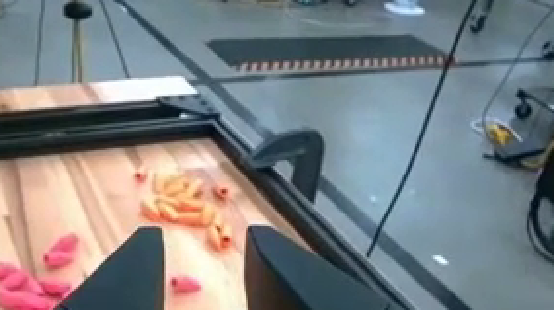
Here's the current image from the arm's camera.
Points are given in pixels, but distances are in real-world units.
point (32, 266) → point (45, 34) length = 2.964 m.
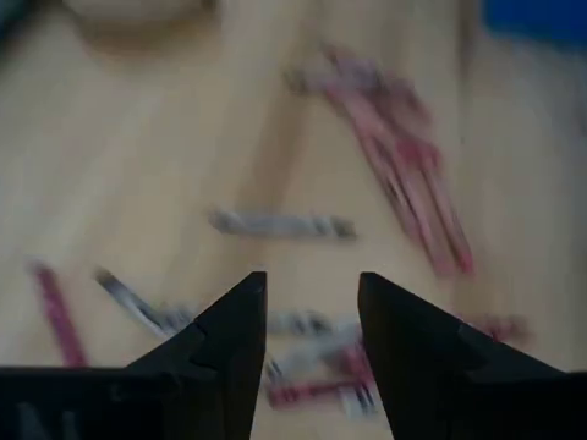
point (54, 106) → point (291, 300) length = 0.242 m.
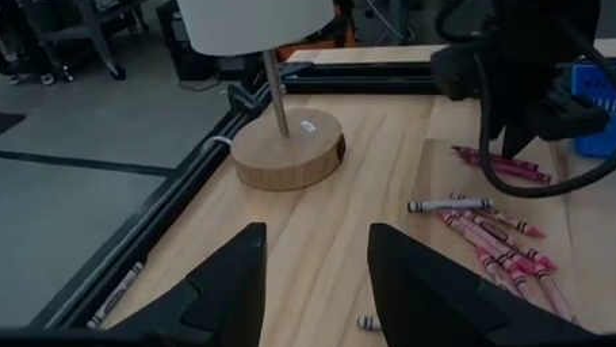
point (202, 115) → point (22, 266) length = 1.255 m.
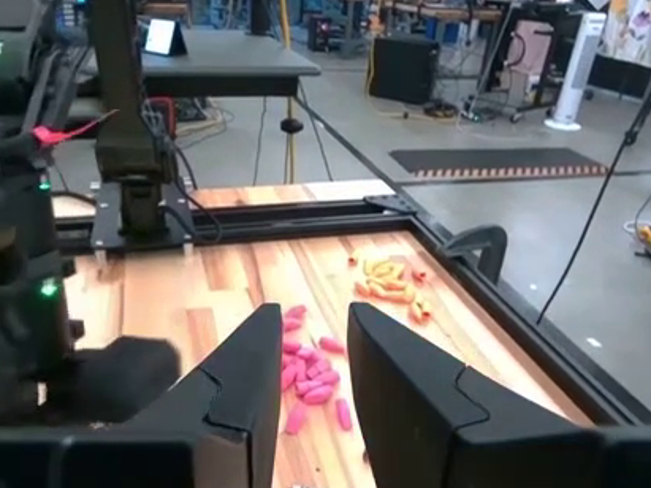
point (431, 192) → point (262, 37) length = 1.880 m.
